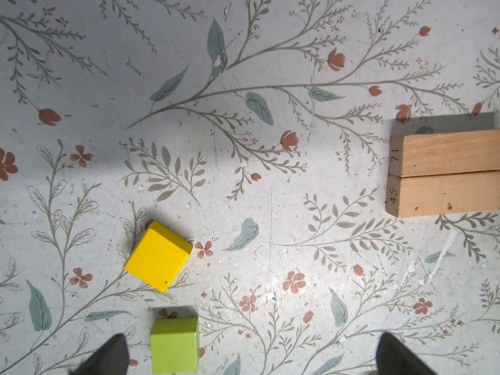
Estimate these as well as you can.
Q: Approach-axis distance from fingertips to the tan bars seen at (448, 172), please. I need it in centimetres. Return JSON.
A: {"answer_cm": 9.6}
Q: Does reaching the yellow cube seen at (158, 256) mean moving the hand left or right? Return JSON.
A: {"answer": "left"}
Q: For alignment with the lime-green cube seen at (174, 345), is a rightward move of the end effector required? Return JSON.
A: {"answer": false}
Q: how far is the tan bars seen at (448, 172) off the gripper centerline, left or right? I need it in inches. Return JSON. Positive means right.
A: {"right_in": 5.1}
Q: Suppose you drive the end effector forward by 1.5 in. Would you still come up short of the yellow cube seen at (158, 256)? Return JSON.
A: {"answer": true}
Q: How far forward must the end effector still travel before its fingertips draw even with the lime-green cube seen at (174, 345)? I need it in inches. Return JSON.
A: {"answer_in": 2.2}
